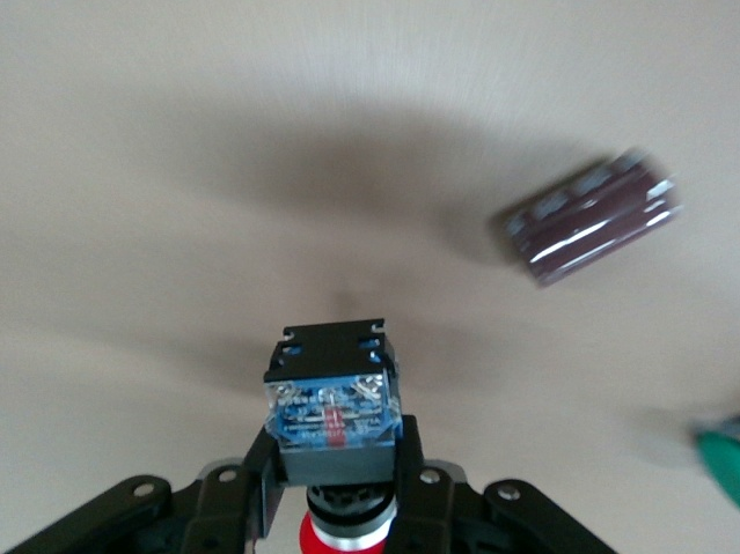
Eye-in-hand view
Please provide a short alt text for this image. Robotic gripper and electronic components over a plain, light-coloured surface.
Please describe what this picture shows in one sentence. A black robotic gripper holds a transparent blue component with a black top above a pale surface, on which a dark, shiny cylindrical component and a partly visible green object also appear.
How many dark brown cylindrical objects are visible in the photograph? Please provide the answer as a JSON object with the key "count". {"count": 1}
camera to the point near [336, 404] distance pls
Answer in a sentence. In this image, the depth of the point near [336, 404] is roughly 131 millimetres.
